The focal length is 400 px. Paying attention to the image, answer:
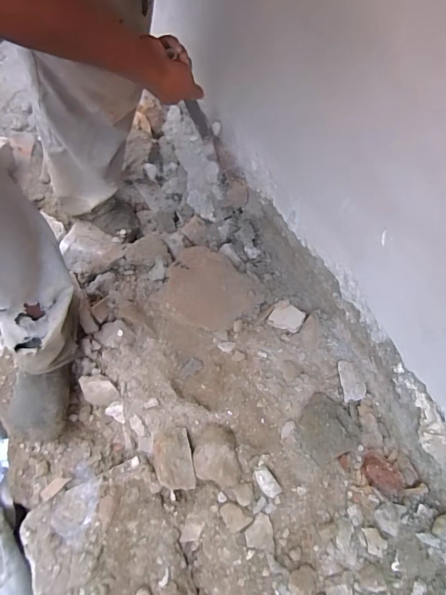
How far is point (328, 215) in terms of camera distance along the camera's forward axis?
572mm

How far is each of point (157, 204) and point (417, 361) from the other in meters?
0.732

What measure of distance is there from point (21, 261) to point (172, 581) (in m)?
0.476

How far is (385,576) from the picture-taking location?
0.556 meters

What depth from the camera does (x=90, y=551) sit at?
1.808 feet

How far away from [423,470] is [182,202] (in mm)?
761

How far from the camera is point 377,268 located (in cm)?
51.5

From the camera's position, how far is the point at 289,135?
59.2cm

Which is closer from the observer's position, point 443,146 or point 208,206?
point 443,146

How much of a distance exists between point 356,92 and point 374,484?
53.8cm

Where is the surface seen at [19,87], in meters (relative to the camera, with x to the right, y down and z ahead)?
(-0.648, -0.670, 1.259)

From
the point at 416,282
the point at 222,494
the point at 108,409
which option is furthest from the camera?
the point at 108,409

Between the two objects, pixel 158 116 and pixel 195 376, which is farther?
pixel 158 116

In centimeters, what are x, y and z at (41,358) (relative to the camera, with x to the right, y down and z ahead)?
(-28.3, 9.6, 61.7)

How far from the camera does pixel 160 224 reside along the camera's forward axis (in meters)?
0.993

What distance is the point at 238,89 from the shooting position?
67.0 cm

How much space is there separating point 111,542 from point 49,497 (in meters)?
0.116

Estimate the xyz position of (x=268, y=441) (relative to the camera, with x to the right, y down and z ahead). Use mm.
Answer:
(72, 228, 624)

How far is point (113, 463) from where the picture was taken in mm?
643

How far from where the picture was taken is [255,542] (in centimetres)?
56.4

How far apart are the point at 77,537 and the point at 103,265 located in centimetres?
48.7

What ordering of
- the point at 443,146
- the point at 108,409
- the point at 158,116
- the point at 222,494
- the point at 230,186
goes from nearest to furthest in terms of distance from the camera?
the point at 443,146, the point at 222,494, the point at 108,409, the point at 230,186, the point at 158,116

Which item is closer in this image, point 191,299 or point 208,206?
point 191,299
